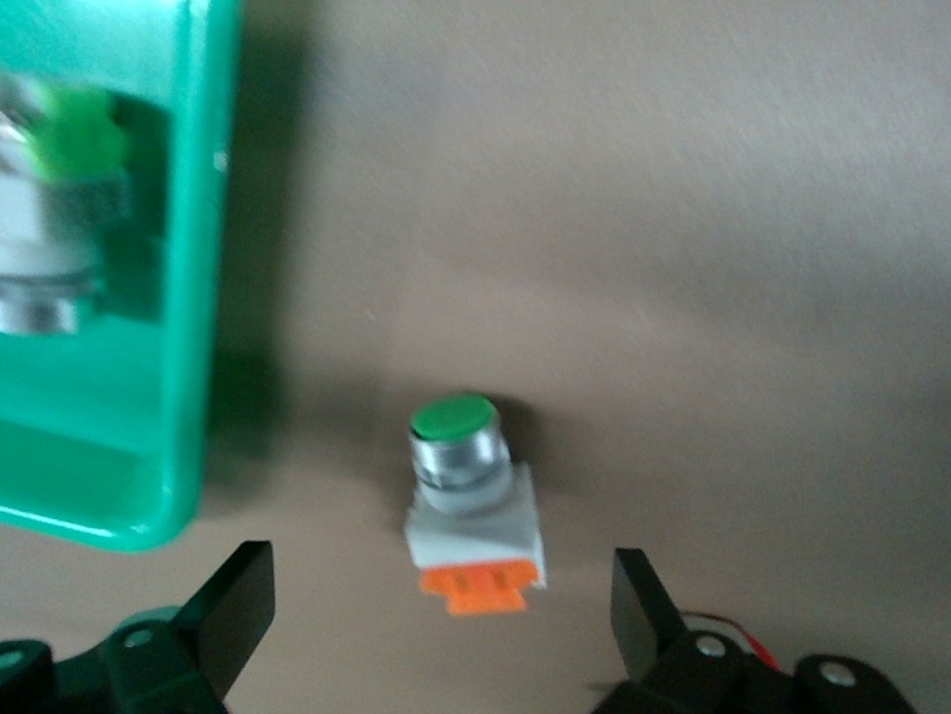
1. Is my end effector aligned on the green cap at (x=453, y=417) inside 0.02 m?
no
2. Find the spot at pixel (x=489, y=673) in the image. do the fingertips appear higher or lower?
higher
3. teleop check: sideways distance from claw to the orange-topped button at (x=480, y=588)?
right by 0.010 m
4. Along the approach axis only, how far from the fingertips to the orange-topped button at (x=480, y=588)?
~0.009 m
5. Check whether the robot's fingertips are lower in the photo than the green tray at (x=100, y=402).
yes
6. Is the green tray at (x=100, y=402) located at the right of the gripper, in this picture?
no
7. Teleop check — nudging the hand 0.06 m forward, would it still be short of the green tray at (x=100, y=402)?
no
